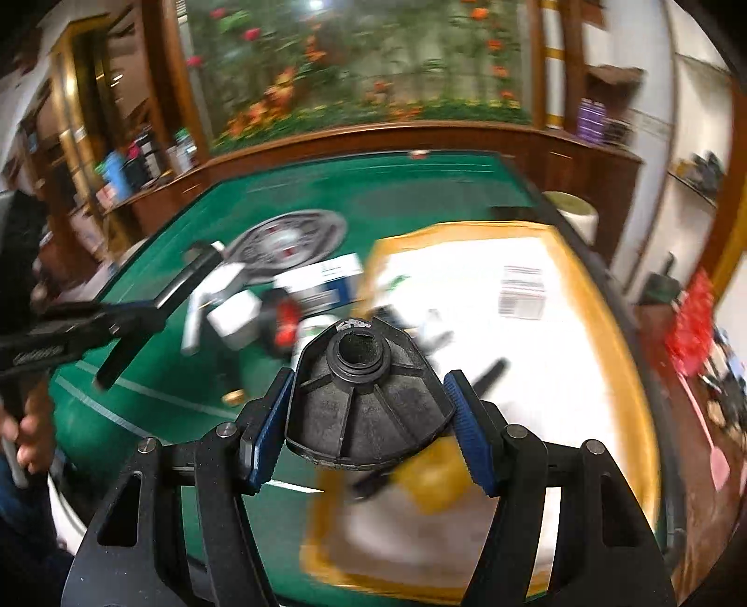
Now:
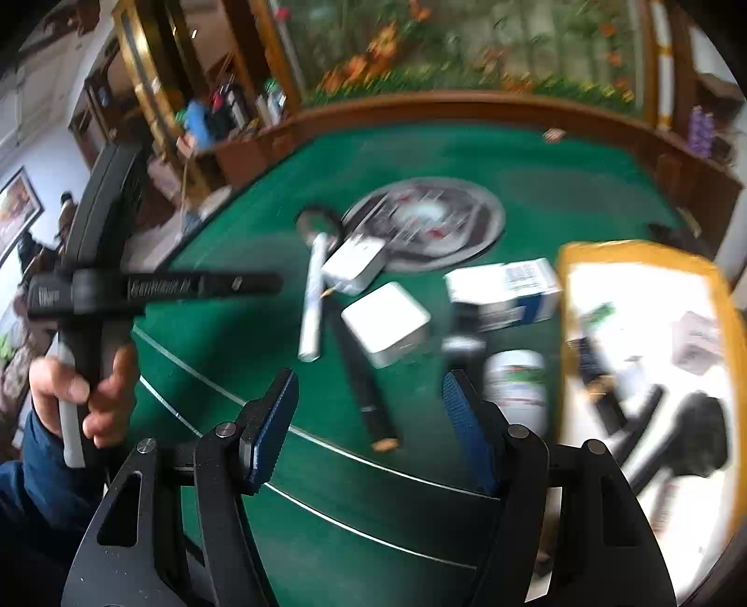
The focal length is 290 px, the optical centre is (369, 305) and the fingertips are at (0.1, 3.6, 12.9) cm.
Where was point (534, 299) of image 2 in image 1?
[340, 281]
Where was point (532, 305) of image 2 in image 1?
[341, 287]
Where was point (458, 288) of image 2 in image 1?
[282, 283]
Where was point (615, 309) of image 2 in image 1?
[410, 277]
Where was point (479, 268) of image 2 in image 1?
[303, 268]
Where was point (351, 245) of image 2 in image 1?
[221, 269]
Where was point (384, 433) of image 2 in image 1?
[230, 389]
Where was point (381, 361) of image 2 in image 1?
[236, 344]
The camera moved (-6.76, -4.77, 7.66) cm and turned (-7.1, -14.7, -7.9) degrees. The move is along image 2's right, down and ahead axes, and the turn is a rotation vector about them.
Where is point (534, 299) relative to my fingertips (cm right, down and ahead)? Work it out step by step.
Same point in image 1: (340, 281)
Lens distortion: too large to triangulate
Depth by eye: about 17.5 cm
Right of the camera: about 11.3 cm
Down from the camera: about -0.4 cm
From the fingertips = (right, down, depth) - fingertips = (11.3, -0.4, 17.5) - (0.1, 3.6, 12.9) = (11.2, -4.0, 4.6) cm
Between the fingers? no
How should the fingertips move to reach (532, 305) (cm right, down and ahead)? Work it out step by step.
Same point in image 1: (341, 287)
Lens distortion: too large to triangulate
Depth by eye: about 18.0 cm
Right of the camera: about 11.4 cm
Down from the camera: about 0.0 cm
From the fingertips = (right, down, depth) - fingertips = (11.4, 0.0, 18.0) - (0.1, 3.6, 12.9) = (11.3, -3.6, 5.1) cm
Between the fingers? no
